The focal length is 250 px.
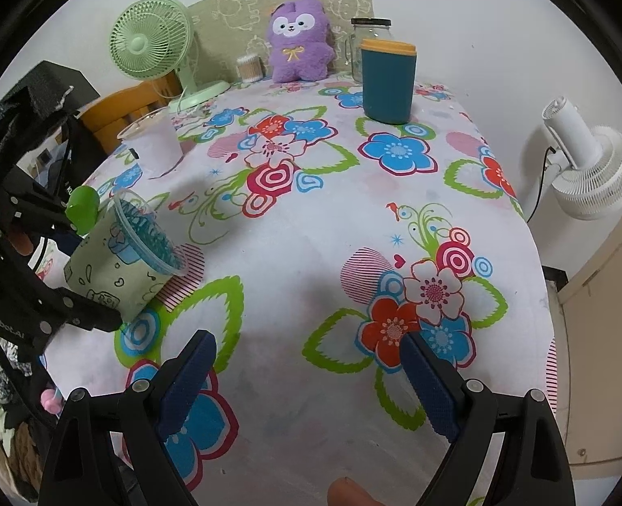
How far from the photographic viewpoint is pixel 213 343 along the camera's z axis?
108 mm

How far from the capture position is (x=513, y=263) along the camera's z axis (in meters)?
0.139

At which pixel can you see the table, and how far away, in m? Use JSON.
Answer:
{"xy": [309, 252], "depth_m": 0.164}

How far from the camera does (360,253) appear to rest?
0.520ft

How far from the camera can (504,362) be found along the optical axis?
0.334 ft

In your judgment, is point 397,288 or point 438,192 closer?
point 397,288

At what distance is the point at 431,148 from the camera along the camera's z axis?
0.230m

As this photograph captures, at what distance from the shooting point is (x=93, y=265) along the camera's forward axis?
103 mm

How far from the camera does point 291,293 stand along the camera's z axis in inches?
5.80

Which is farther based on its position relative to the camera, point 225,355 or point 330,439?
point 225,355

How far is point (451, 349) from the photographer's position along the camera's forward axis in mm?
113

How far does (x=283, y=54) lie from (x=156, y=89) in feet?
1.433

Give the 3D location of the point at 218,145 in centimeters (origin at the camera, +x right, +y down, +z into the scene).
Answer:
(-11.7, -13.8, 28.4)

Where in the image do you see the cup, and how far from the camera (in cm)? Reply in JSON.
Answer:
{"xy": [124, 258], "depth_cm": 11.5}

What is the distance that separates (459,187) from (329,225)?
127 mm

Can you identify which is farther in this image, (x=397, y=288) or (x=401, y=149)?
(x=401, y=149)

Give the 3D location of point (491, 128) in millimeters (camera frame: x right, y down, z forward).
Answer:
(469, -330, 467)

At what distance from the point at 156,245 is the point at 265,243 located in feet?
0.247

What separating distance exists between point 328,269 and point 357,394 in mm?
77
